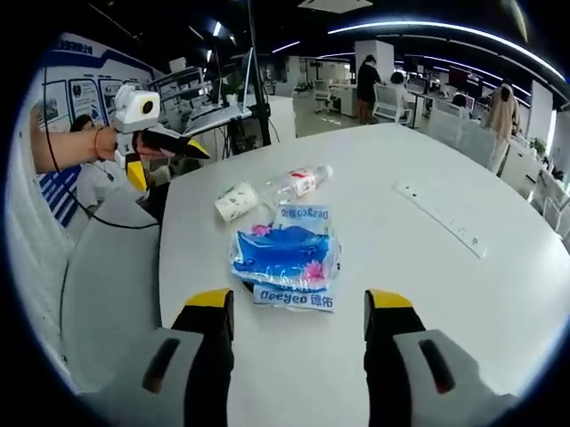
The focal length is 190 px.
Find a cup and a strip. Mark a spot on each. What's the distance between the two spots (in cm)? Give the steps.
Cup: pixel (236, 202), depth ≈ 36.1 cm
Strip: pixel (443, 217), depth ≈ 33.5 cm
Offset in the image plane ≈ 46.0 cm
Depth offset = 36.1 - 33.5 = 2.6 cm
Total distance = sqrt(offset in the image plane^2 + depth offset^2) = sqrt(46.0^2 + 2.6^2) = 46.1 cm
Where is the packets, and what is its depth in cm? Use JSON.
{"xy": [287, 254], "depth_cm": 24.8}
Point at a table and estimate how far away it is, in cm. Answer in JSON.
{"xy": [427, 294], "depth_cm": 21.8}
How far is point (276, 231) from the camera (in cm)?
30.8
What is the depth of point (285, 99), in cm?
185.7
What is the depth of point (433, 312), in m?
0.191
